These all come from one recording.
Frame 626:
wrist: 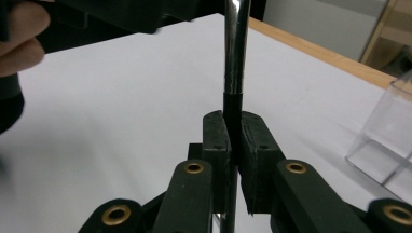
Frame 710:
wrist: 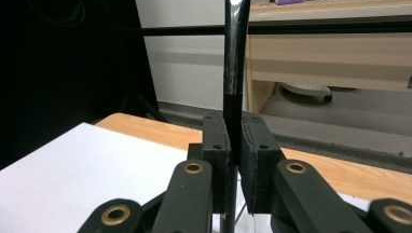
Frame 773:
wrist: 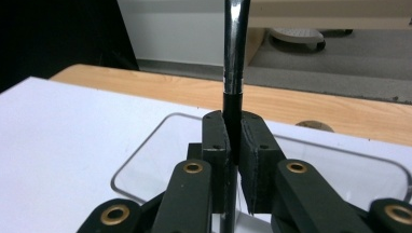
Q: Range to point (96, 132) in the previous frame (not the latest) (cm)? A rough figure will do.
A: 55
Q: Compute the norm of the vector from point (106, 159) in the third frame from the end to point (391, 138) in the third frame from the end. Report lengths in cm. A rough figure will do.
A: 28
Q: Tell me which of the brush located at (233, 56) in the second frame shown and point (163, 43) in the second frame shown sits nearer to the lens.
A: brush located at (233, 56) in the second frame shown
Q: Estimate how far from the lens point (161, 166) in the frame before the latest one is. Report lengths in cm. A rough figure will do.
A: 42
